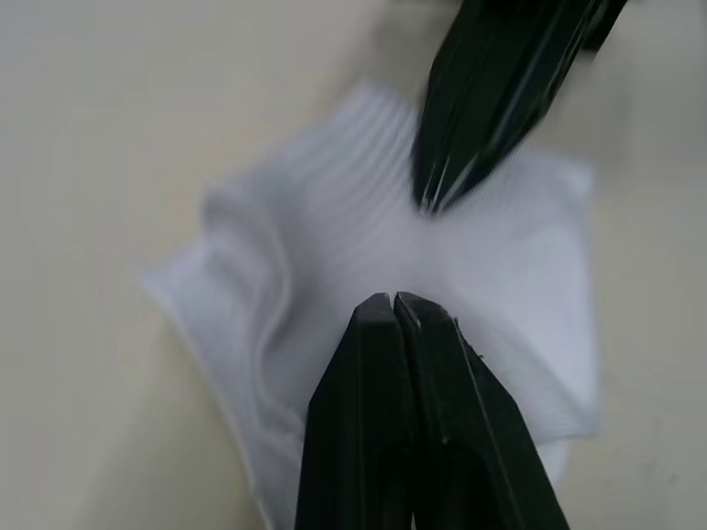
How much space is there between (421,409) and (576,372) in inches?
2.33

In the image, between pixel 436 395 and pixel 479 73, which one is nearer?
pixel 436 395

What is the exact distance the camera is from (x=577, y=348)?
0.105 m

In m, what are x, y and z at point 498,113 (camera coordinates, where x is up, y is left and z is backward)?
(0.037, -0.036, -0.108)

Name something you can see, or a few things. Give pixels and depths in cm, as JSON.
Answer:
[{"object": "ribbed white sock", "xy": [518, 254], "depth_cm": 11.5}]

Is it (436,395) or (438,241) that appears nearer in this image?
(436,395)

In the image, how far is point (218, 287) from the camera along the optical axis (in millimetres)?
99

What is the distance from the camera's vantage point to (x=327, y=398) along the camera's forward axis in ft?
0.219

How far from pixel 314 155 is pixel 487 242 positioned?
0.169 ft

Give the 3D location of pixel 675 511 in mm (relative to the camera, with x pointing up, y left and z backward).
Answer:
(-59, -76, -103)

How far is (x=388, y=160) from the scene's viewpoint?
12.2 centimetres

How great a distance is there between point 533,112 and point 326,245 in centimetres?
6.4

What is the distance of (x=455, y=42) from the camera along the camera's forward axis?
114mm

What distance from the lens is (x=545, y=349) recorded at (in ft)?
0.341

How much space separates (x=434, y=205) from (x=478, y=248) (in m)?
0.016

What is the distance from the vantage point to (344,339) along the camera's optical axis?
75mm

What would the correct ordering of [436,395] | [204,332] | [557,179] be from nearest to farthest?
[436,395]
[204,332]
[557,179]

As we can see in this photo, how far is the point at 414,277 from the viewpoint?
0.110m
